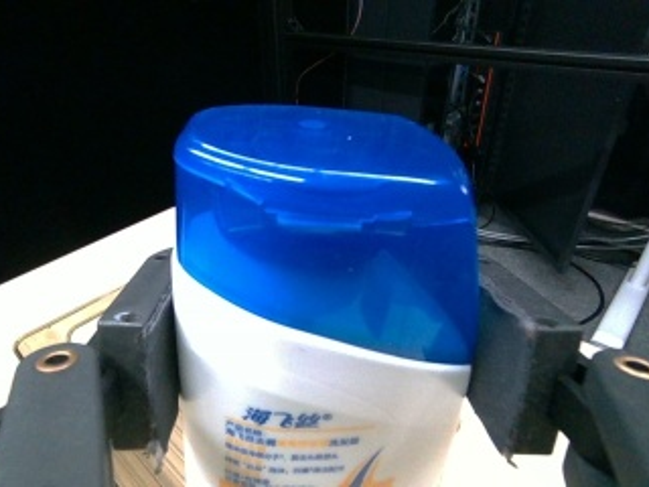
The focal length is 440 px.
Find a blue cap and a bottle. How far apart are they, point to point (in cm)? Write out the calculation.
Blue cap: pixel (325, 201), depth ≈ 6.0 cm
Bottle: pixel (325, 289), depth ≈ 6.4 cm
Offset in the image plane ≈ 1.2 cm
Depth offset = 6.4 - 6.0 = 0.4 cm
Total distance = sqrt(offset in the image plane^2 + depth offset^2) = sqrt(1.2^2 + 0.4^2) = 1.3 cm
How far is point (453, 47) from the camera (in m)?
0.922
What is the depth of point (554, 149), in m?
1.281
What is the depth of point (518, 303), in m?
0.074
